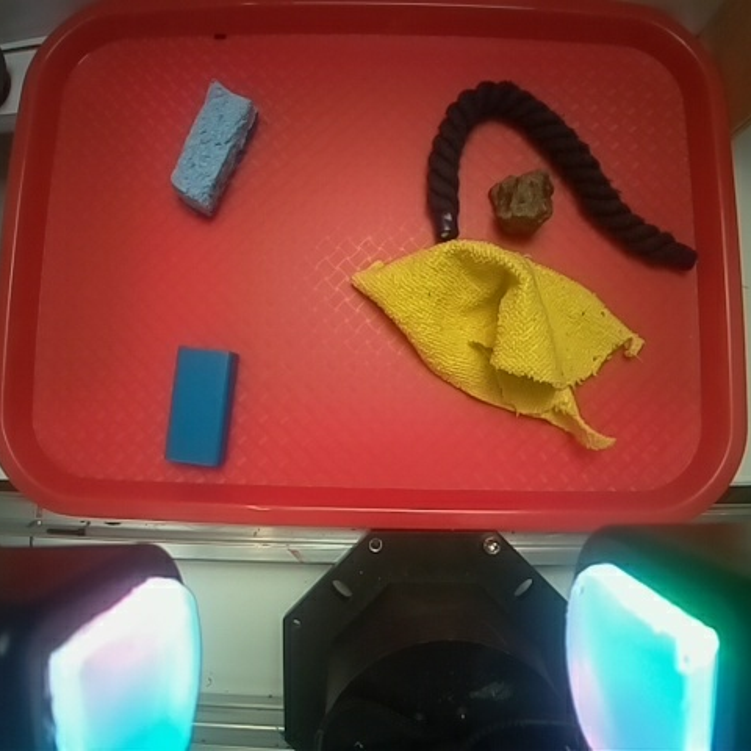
The true width of the blue sponge seen at [219, 133] is 3.0 cm.
The actual length of the blue sponge seen at [219, 133] is close to 6.7 cm.
